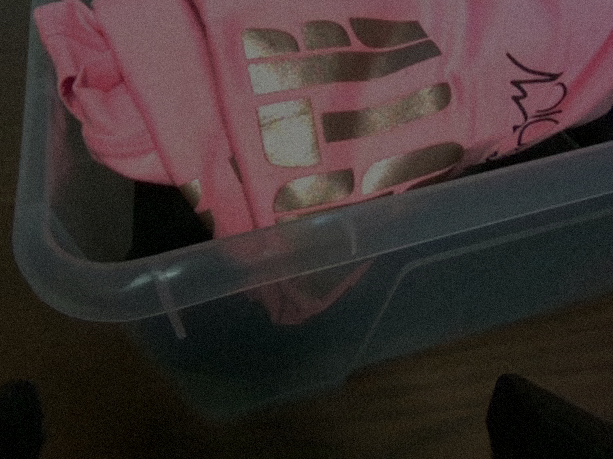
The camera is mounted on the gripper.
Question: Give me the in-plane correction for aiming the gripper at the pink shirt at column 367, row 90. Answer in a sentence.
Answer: The in-plane displacement between the gripper axis and the pink shirt at column 367, row 90 amounts to 1.4 inches right and 2.0 inches up.

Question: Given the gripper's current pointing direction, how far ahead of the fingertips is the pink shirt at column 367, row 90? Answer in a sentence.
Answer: Projected onto the approach axis, the distance from the fingertips to the pink shirt at column 367, row 90 comes to 2.9 inches.

